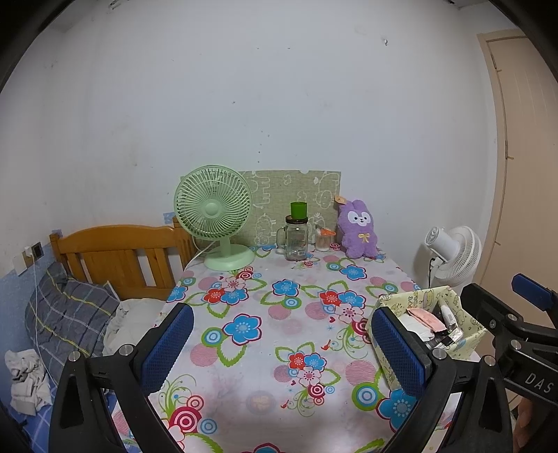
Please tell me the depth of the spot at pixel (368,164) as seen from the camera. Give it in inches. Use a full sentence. The spot at pixel (368,164) has a depth from the camera of 29.3 in.
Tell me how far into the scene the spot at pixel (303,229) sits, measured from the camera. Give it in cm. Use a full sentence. The spot at pixel (303,229) appears at a camera distance of 68.1 cm.
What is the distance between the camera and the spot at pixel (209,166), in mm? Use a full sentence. The spot at pixel (209,166) appears at a camera distance of 503 mm.
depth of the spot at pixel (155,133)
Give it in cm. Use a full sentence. The spot at pixel (155,133) sits 62.6 cm from the camera.
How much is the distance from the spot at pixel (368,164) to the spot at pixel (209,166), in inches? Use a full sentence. Between the spot at pixel (368,164) and the spot at pixel (209,166), the distance is 23.0 in.
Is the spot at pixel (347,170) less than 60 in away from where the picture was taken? Yes
